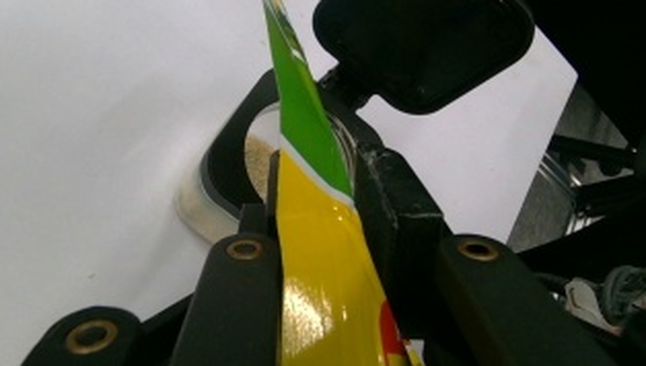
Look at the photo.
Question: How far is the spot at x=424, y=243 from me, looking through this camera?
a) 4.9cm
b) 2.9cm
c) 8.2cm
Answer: c

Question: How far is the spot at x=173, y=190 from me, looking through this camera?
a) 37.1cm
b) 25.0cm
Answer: b

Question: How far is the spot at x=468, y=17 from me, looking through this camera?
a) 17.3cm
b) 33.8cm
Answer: a

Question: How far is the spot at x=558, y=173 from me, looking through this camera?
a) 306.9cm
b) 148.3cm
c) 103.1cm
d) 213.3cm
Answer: b

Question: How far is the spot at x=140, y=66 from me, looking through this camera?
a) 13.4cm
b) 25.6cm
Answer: b

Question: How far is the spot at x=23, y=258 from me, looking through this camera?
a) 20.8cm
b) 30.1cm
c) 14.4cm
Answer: a

